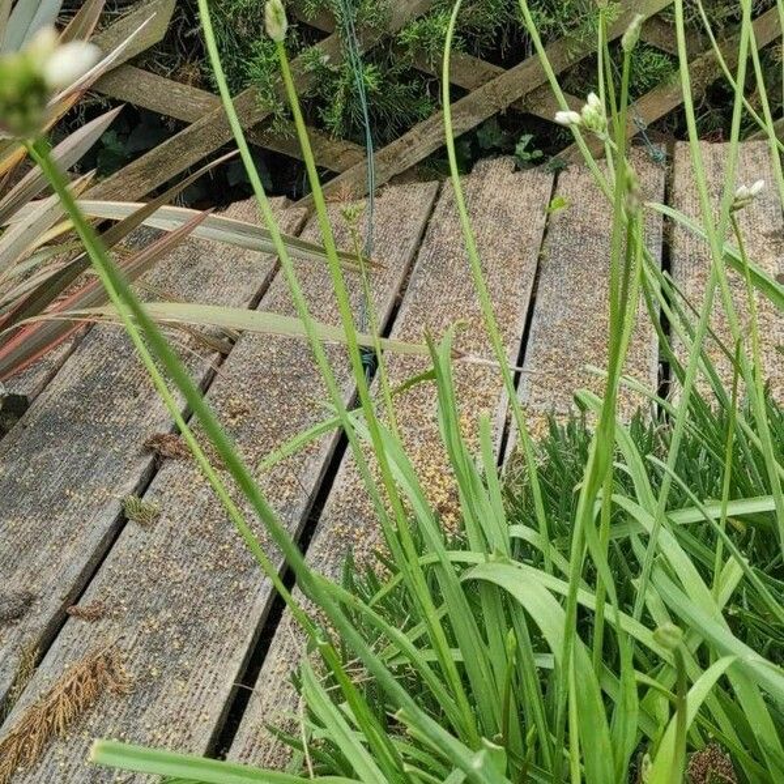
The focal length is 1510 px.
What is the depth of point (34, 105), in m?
0.48
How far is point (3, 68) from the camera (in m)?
0.48
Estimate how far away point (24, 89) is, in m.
0.48
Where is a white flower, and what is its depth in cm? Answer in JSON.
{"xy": [69, 63], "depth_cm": 48.7}
